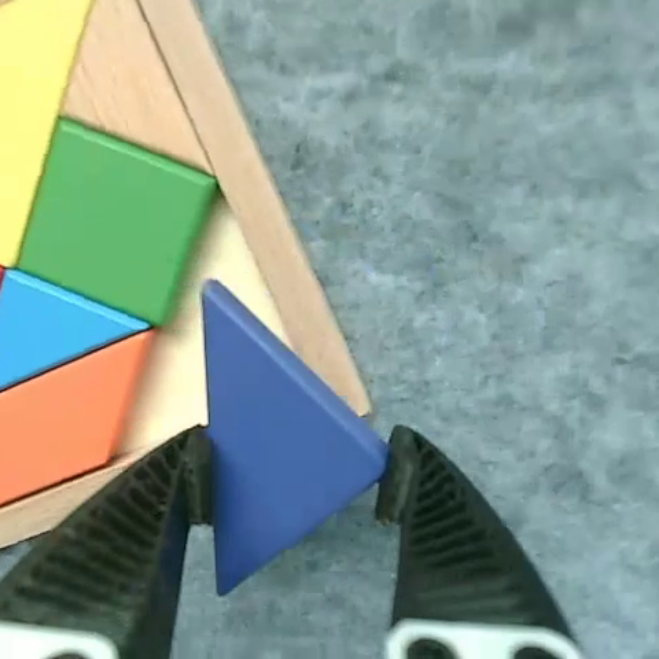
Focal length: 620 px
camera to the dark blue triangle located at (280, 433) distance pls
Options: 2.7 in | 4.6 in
4.6 in
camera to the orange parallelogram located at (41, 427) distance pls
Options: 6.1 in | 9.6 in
6.1 in
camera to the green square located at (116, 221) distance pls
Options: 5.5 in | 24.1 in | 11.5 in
5.5 in
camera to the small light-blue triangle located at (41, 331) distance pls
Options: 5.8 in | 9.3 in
5.8 in
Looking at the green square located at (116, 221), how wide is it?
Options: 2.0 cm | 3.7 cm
3.7 cm
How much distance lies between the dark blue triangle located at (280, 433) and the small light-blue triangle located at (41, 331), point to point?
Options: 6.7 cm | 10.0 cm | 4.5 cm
6.7 cm
